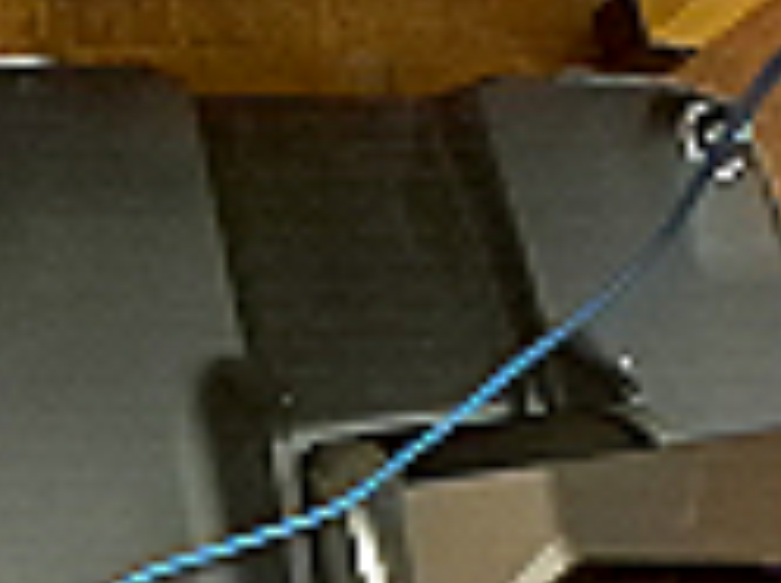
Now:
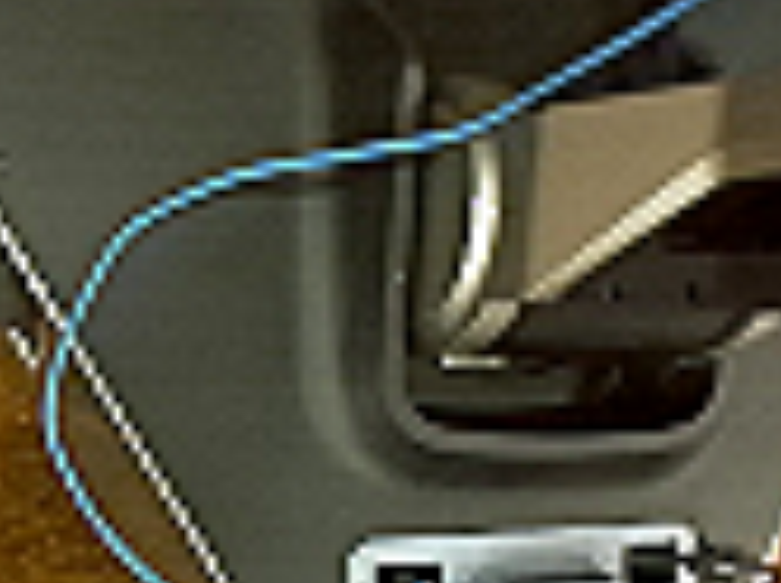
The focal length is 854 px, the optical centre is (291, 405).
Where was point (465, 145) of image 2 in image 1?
[342, 519]
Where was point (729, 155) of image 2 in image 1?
[571, 540]
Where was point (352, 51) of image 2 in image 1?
[226, 431]
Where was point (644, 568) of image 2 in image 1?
out of view
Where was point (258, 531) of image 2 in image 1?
out of view
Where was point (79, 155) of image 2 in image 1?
out of view
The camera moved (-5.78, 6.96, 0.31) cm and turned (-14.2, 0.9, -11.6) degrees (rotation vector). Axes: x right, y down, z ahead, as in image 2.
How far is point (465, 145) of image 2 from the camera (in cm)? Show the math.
Same point in image 1: (342, 519)
Lens distortion: small
Without the rotation = (342, 519) rotated by (14.2, -0.9, 11.6) degrees = (326, 314)
Disparity in y = 314 - 145 = 169 px
Pixels from centre = 314 - 405 = -91 px
Depth = (focal length × move down - pixels from centre × move ahead) / disparity = (854 × 6.96 - (-91) × 0.31) / 169 = (5943.84 - (-28.21)) / 169 = 5972.05 / 169 = 35.3 cm
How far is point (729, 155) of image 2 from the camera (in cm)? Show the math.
Same point in image 1: (571, 540)
Lens distortion: small
Without the rotation = (571, 540) rotated by (14.2, -0.9, 11.6) degrees = (541, 379)
Disparity in y = 379 - 155 = 224 px
Pixels from centre = 379 - 405 = -26 px
Depth = (focal length × move down - pixels from centre × move ahead) / disparity = (854 × 6.96 - (-26) × 0.31) / 224 = (5943.84 - (-8.06)) / 224 = 5951.9 / 224 = 26.6 cm
